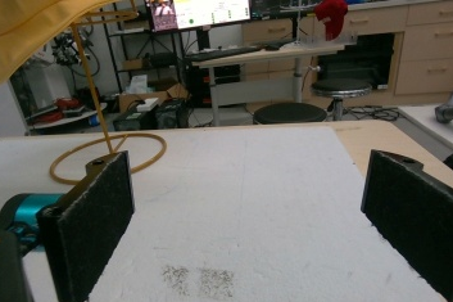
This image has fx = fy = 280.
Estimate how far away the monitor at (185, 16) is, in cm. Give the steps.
Actual size ≈ 59.2 cm
Edge pixels: (149, 16), (249, 16)
Size in pixels = 249 - 149 = 100 px
Depth = focal length × actual size / size in pixels = 280 × 59.2 / 100 = 165.8 cm
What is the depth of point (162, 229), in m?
0.243
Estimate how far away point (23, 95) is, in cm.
240.9
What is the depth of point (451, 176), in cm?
30.5
